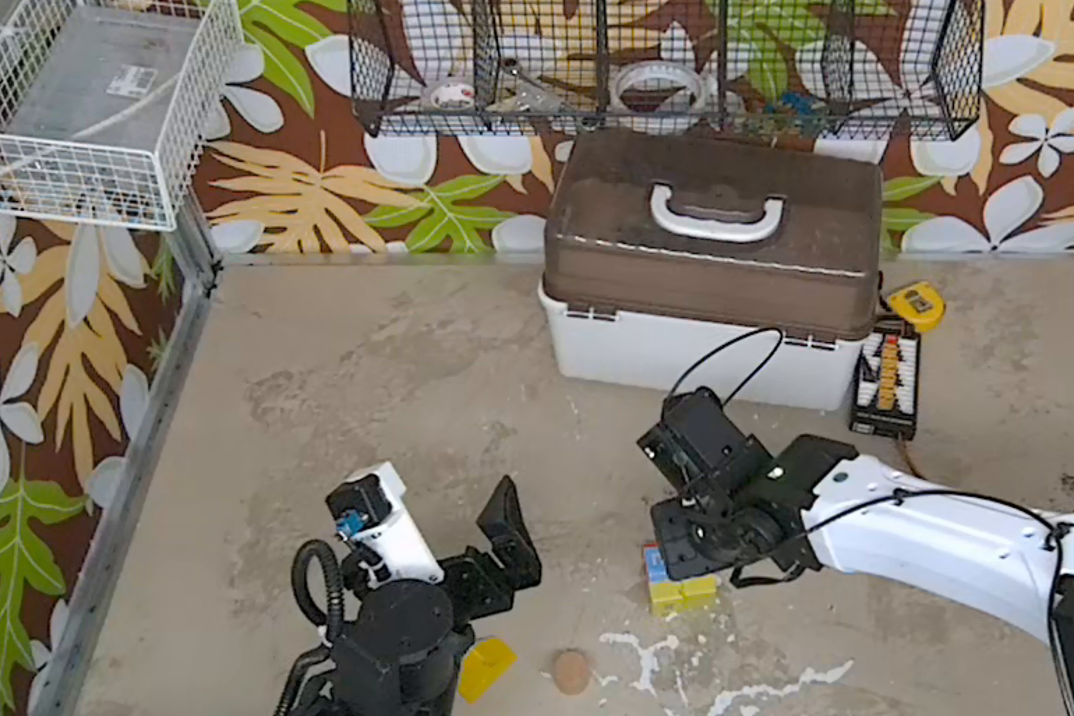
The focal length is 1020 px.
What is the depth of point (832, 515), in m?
0.627
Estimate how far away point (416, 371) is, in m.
1.123
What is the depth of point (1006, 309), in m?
1.186
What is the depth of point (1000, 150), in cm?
115.2
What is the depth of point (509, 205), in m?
1.206
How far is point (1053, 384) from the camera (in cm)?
112.4
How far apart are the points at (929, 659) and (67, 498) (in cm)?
83.4
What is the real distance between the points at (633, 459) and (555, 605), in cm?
17.4
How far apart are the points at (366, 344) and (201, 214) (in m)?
0.272
